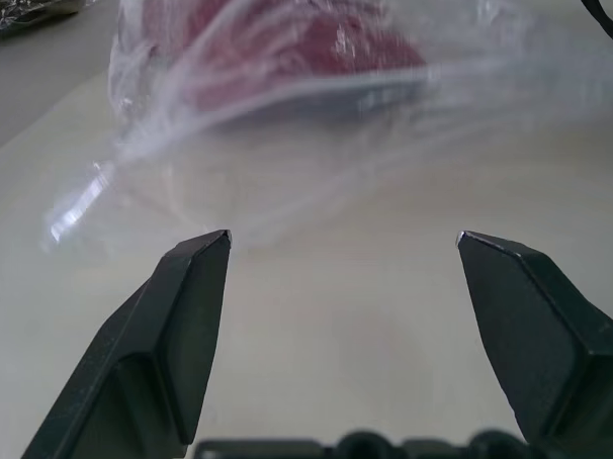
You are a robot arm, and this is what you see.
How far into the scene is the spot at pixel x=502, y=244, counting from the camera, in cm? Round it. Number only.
9
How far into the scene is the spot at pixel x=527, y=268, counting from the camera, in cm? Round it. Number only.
7
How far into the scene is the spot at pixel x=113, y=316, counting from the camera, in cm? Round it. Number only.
7
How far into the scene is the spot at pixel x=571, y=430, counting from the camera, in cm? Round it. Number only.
6
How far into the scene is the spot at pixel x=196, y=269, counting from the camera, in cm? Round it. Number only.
8
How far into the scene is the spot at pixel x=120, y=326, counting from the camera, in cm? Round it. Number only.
6
